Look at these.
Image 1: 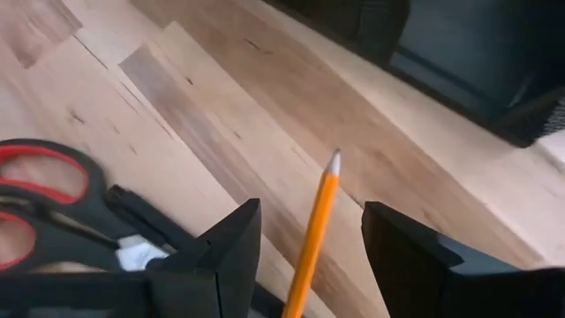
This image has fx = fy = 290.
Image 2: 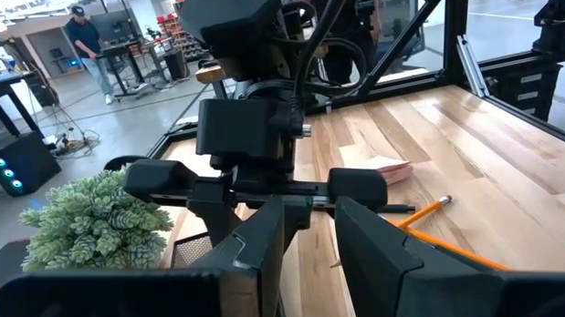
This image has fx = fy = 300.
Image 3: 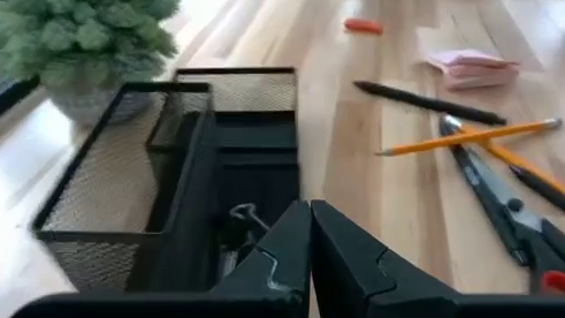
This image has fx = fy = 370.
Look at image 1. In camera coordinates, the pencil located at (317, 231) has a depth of 0.129 m.
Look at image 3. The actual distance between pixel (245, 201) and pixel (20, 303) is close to 0.146 m.
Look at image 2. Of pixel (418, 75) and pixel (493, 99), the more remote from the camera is pixel (418, 75).
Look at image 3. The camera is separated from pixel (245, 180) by 0.250 m.
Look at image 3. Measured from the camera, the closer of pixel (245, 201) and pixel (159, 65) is pixel (245, 201).
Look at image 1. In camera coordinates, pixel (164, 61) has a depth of 0.164 m.
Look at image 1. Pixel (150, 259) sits 0.136 m from the camera.
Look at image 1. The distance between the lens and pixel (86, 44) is 0.172 m.
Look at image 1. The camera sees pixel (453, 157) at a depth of 0.139 m.
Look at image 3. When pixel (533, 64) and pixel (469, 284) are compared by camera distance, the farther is pixel (533, 64).
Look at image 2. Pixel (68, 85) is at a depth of 4.763 m.
